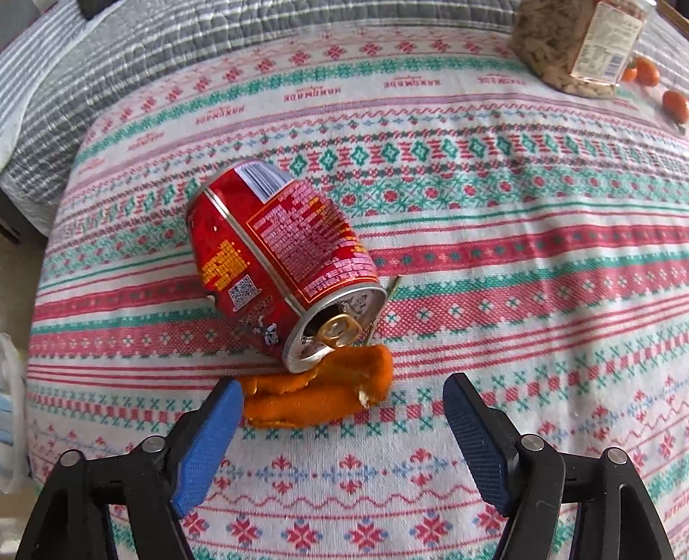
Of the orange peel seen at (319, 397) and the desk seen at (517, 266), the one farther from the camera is the desk.
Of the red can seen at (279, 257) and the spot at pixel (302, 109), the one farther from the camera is the spot at pixel (302, 109).
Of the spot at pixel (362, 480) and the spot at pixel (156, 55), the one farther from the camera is the spot at pixel (156, 55).
